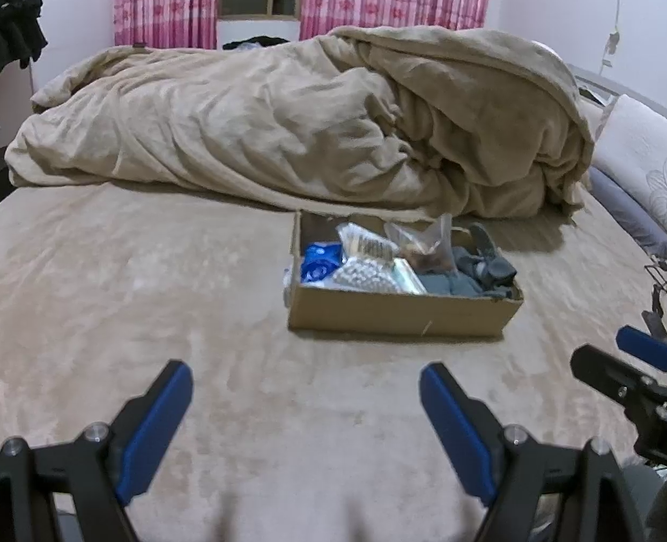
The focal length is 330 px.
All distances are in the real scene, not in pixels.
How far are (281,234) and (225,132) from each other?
0.181 m

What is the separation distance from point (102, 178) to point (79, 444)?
1.989 feet

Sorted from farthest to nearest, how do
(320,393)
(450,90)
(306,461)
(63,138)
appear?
1. (63,138)
2. (450,90)
3. (320,393)
4. (306,461)

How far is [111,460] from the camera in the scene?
0.058 metres

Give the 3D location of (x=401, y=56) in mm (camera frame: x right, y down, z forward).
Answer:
(111, -327, 420)

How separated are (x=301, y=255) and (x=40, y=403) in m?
0.336

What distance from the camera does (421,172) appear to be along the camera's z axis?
515 mm

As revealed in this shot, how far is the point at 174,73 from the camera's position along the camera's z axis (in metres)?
0.521

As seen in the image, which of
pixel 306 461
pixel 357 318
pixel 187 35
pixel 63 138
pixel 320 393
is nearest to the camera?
pixel 306 461

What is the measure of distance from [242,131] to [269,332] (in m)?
0.306

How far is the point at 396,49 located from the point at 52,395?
624mm

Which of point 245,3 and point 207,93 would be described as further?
point 245,3

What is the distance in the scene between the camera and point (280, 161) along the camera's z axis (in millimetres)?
456

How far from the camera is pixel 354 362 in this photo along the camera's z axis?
305 mm

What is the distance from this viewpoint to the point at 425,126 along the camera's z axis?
474 mm

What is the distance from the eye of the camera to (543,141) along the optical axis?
40.3cm

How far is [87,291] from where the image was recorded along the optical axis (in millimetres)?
304

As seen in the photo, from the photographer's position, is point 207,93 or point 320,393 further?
point 207,93

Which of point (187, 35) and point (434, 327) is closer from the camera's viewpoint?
point (434, 327)

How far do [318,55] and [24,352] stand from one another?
69.0 centimetres

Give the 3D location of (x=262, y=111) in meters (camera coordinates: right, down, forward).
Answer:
(-0.102, -0.241, 0.448)

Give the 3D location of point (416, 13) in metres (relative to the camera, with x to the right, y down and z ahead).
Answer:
(0.724, -2.078, 2.001)

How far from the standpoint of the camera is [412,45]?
0.395m
